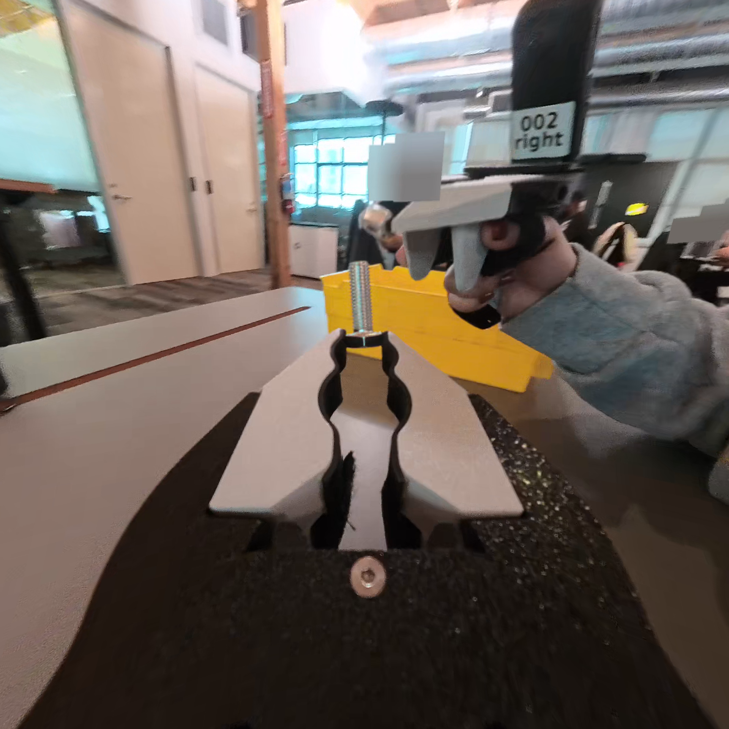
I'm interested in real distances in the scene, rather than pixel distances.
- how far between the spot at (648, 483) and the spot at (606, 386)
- Roughly 81 mm.
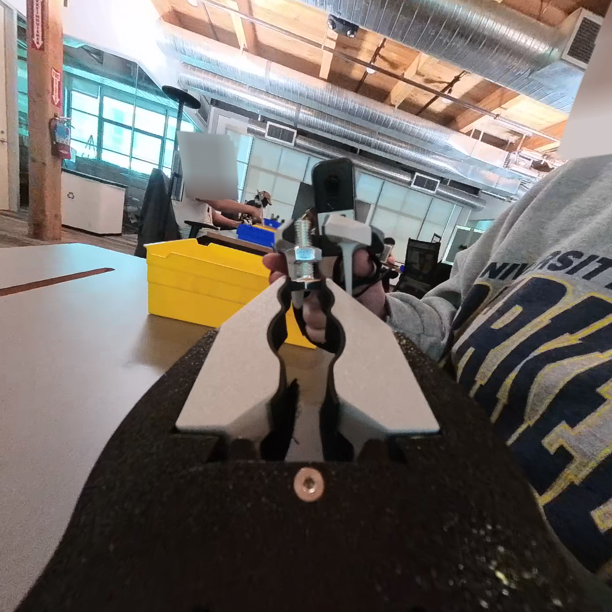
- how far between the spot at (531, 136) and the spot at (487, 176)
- Roughly 812 mm.
